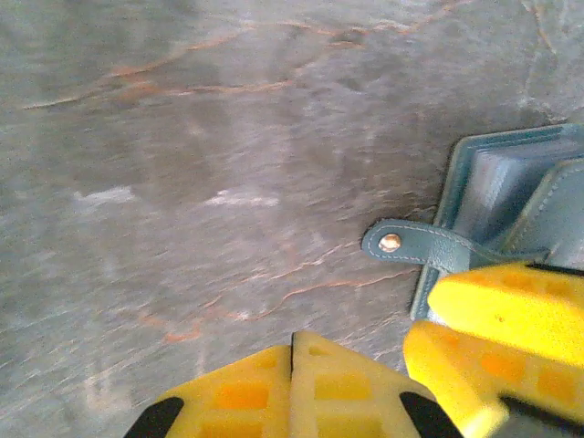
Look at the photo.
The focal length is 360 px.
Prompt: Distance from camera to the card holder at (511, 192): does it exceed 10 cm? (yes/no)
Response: yes

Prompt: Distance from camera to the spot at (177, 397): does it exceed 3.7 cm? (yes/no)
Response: yes

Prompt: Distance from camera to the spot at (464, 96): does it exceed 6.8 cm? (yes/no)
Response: yes

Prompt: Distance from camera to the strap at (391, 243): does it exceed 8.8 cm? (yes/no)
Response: yes

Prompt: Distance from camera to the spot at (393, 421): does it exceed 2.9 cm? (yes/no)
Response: yes

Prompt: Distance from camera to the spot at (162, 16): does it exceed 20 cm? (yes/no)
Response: no

